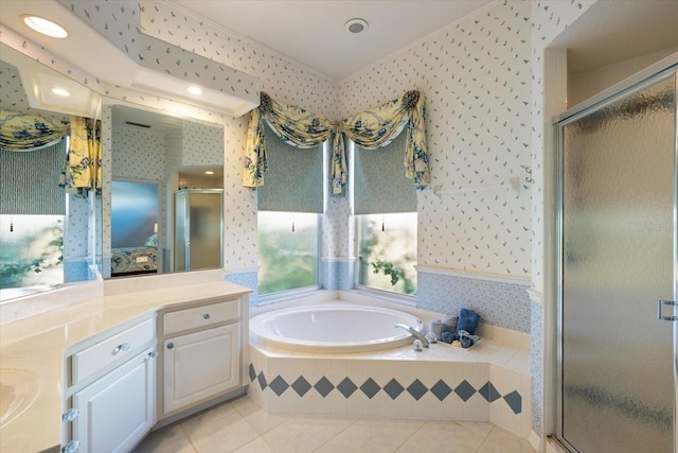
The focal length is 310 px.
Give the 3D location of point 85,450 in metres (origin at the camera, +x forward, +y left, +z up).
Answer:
(1.30, 1.07, -0.94)

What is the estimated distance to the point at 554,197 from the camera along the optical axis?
1654 mm

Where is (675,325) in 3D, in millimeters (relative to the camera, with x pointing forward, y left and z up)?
(1126, -1227, -359)

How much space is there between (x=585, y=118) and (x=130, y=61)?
2420mm

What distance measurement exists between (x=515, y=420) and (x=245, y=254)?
227 centimetres

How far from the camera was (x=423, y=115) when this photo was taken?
2625 millimetres

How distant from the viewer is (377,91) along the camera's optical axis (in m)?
3.03

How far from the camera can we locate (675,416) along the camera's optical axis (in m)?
1.11

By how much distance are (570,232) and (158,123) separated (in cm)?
270

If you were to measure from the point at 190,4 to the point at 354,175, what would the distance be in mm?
1936

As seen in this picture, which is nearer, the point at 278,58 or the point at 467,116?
the point at 467,116

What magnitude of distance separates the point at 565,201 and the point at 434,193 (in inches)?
42.2

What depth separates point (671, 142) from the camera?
1156mm

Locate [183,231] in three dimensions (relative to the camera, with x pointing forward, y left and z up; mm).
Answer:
(2367, 1190, -41)

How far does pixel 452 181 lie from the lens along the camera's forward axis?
8.20 feet

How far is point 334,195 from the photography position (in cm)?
337

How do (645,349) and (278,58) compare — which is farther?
(278,58)

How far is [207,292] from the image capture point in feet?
6.95

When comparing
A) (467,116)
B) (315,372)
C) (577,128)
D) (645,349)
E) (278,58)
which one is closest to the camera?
(645,349)

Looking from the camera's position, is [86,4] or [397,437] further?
[397,437]

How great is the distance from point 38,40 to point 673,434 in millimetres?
3203

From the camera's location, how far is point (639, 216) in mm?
1260

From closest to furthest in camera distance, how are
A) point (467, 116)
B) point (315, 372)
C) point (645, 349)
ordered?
1. point (645, 349)
2. point (315, 372)
3. point (467, 116)
